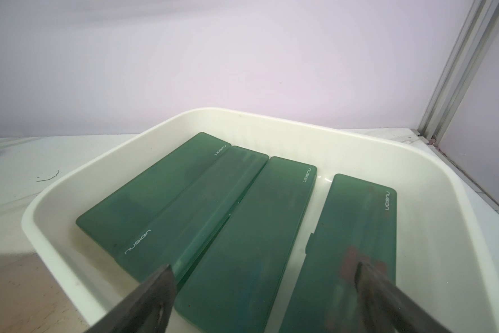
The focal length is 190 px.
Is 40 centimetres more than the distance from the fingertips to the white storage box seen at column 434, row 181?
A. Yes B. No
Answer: A. Yes
